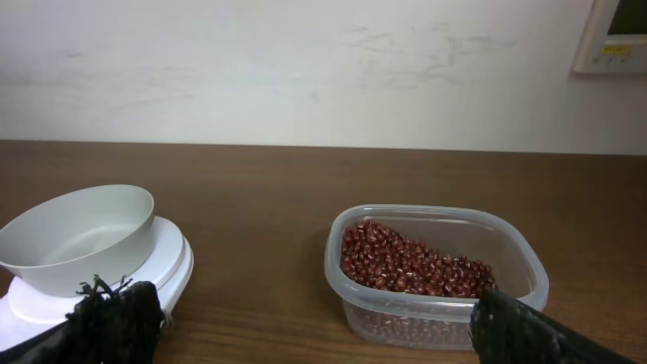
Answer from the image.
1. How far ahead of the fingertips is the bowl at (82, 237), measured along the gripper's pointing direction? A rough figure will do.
20 cm
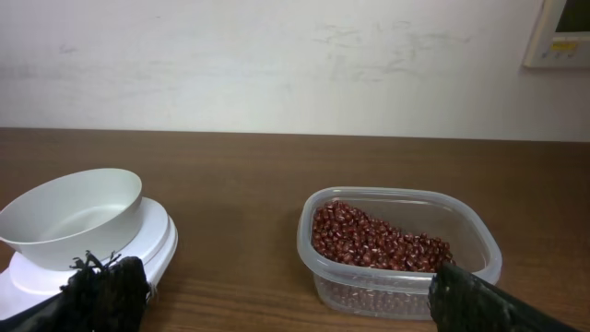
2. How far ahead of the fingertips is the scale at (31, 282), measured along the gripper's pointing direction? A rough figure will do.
12 cm
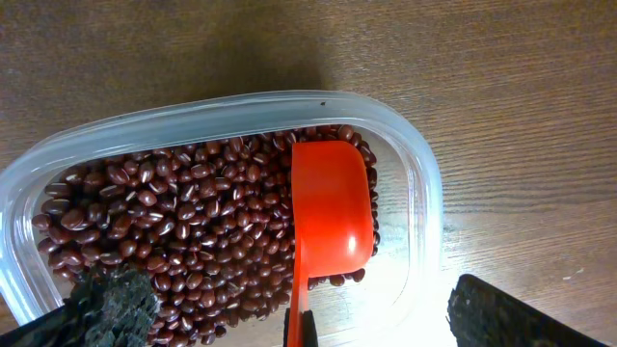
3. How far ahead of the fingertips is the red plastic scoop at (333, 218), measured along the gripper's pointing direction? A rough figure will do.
3 cm
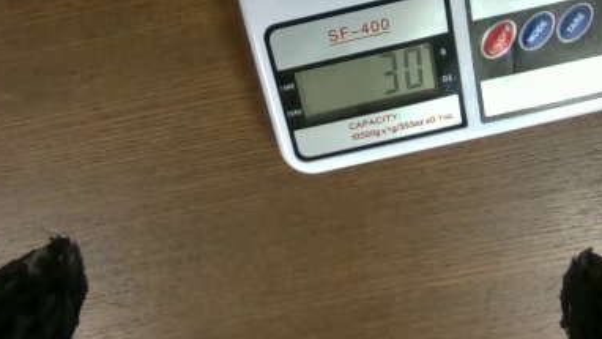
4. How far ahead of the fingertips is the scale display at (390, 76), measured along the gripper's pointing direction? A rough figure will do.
11 cm
